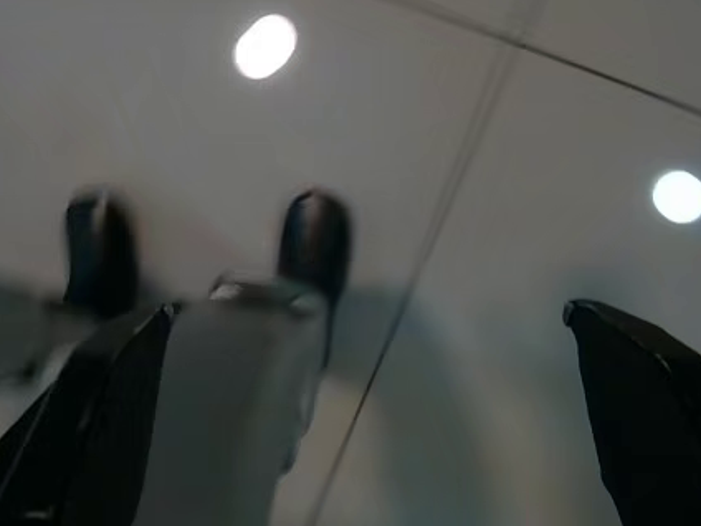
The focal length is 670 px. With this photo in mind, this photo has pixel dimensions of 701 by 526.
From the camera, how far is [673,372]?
0.289 feet

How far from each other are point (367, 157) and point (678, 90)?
29.0 centimetres

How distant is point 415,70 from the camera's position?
2.058 ft

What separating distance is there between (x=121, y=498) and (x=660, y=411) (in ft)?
0.23

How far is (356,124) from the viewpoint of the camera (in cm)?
63.7

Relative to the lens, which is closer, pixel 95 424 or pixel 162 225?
pixel 95 424

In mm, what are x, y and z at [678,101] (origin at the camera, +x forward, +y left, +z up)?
(621, -300, 148)

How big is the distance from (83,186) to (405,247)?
33.5 centimetres

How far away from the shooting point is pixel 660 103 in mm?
619

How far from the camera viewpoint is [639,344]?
0.311 feet

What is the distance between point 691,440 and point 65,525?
0.07m

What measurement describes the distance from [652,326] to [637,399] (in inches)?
0.47

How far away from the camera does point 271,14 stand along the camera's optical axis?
24.89 inches

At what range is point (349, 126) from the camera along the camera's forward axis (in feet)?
2.09

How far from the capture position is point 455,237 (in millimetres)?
638

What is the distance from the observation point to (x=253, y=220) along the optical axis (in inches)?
25.70

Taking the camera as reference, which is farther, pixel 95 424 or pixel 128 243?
pixel 128 243

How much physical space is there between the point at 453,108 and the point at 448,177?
65 millimetres

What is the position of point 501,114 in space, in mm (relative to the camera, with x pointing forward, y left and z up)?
(624, -140, 138)

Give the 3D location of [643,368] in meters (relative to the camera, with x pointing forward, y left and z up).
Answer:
(0.093, -0.039, -0.014)
